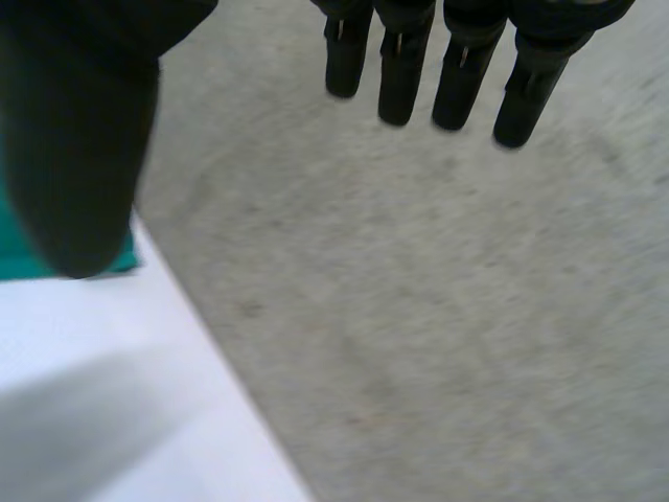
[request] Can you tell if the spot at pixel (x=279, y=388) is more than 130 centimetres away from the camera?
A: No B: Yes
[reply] A
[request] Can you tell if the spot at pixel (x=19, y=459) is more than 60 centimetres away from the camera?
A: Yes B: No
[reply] B
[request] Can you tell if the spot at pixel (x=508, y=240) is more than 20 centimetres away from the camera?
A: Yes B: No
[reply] A
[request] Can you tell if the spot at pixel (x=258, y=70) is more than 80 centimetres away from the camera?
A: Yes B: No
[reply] B
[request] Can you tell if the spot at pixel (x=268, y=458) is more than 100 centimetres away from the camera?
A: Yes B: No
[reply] B
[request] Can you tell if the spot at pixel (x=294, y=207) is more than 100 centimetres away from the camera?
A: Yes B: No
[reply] B
